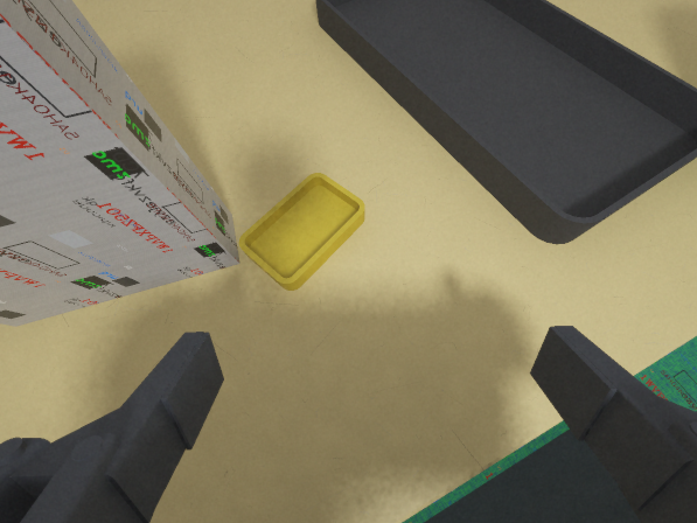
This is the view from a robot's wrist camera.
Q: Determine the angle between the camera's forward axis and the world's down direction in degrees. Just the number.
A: 25
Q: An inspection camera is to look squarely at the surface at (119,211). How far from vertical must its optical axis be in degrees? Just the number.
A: 90
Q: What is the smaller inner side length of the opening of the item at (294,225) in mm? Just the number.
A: 38
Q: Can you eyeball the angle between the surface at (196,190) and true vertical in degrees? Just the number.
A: 0
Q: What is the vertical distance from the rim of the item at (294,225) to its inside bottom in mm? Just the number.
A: 8
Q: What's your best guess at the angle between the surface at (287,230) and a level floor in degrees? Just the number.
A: 0
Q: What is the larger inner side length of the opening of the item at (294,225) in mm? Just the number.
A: 63
